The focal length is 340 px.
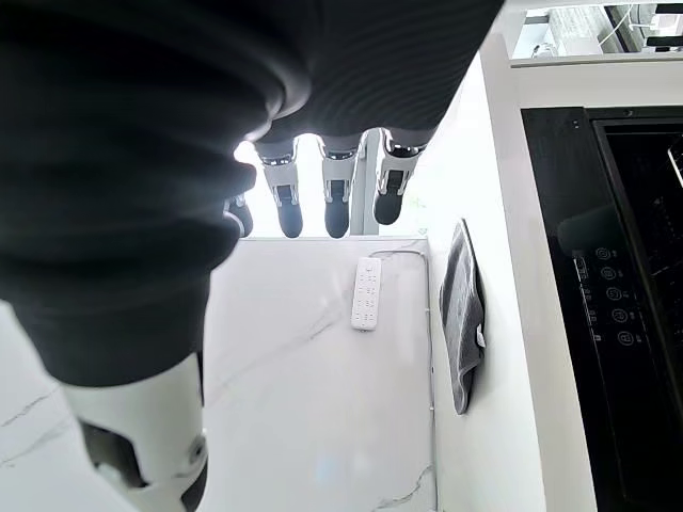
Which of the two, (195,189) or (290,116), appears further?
(290,116)

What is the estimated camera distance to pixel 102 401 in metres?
0.061

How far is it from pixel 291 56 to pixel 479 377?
1.381 feet

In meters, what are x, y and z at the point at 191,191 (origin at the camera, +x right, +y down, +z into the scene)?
(-0.024, -0.015, 0.060)

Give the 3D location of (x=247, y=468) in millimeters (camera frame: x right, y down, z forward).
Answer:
(-185, 466, 802)

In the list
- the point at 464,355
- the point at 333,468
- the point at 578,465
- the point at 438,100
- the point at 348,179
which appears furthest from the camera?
the point at 333,468

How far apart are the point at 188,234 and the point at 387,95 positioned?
0.056 m

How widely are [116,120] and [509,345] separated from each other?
1.059 ft

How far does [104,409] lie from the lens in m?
0.061

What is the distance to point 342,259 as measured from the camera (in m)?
0.923

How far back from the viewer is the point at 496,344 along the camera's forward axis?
1.073 ft

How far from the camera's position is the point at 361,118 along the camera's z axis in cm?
8.8

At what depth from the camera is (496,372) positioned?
338 mm

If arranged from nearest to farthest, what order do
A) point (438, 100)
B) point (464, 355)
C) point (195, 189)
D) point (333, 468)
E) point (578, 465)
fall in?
point (195, 189) < point (438, 100) < point (578, 465) < point (464, 355) < point (333, 468)

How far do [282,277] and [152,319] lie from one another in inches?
34.48

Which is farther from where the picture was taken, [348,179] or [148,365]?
[348,179]

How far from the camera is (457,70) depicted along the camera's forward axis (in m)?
0.078

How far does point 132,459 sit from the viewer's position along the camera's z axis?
64 millimetres

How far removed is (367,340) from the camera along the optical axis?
0.850m

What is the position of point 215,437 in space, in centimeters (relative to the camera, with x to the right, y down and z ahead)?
(-27.2, 40.8, 83.4)

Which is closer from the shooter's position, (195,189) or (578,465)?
(195,189)

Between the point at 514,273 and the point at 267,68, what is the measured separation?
27.2 cm
